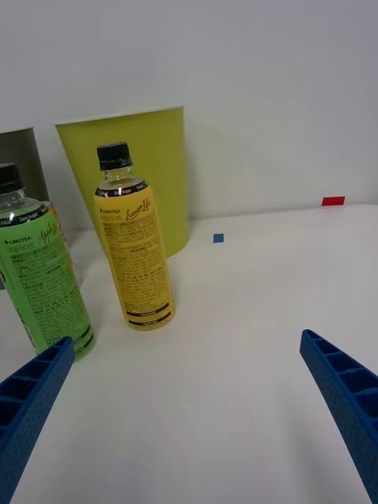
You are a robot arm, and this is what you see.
Give me a length estimate for the yellow bottle at (134, 252). (in centimeters) Just the number.
20.6
Give your best guess for how wide the yellow bottle at (134, 252) is. (in centimeters) Just the number.
5.9
What is the distance between the camera and the green bottle at (42, 283)? (in centimeters) Just the number.
28.3
Could you figure out which of the light green bin at (149, 142) and the yellow bottle at (134, 252) is farther away?
light green bin
